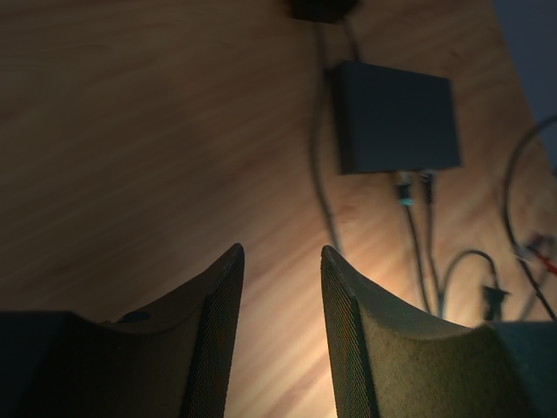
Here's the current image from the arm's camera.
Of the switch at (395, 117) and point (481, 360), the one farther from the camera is the switch at (395, 117).
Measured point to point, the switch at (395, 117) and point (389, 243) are 123 mm apart.
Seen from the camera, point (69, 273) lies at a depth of 201 mm.
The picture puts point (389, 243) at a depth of 339 mm.
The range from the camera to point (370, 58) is 351 mm.
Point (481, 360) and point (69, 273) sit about 224 mm from each other.
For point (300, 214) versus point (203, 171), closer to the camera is point (203, 171).
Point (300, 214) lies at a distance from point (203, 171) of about 89 mm.
